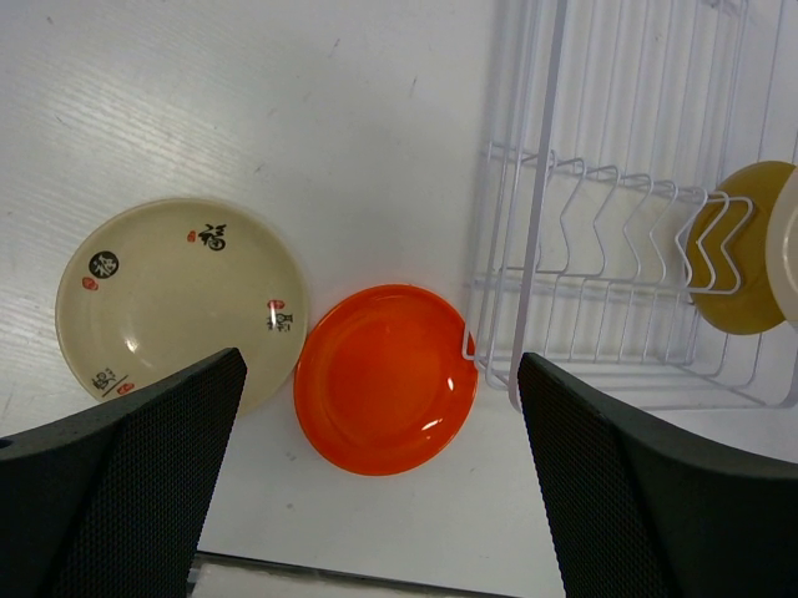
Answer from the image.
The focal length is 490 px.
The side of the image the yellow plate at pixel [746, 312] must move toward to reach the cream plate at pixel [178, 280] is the left.
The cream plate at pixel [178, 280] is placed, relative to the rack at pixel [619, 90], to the left in this shot.
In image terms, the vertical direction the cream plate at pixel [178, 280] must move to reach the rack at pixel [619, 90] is up.
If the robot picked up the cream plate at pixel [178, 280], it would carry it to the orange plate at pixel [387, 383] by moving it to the right in the frame.
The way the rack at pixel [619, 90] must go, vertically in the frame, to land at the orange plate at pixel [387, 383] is down.
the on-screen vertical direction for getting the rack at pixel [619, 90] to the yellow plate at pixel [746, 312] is down
